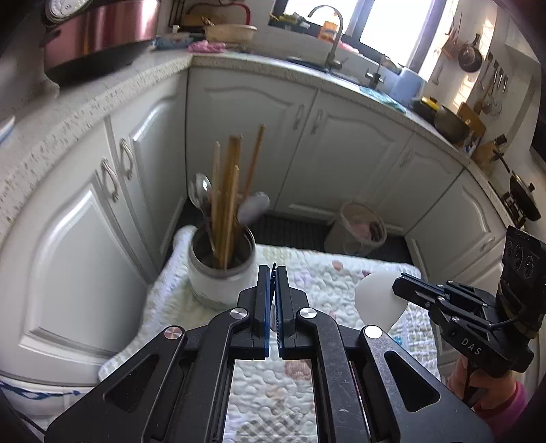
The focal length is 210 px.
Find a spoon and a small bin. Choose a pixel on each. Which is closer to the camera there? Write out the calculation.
Spoon: at (255, 207), depth ~ 25.1 cm
Small bin: at (361, 220), depth ~ 103.1 cm
Comparison: 25.1 < 103.1
Closer to the camera: spoon
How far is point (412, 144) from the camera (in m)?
0.722
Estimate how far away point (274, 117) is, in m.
0.703
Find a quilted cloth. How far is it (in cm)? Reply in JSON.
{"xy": [279, 382], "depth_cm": 25.8}
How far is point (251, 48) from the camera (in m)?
0.871
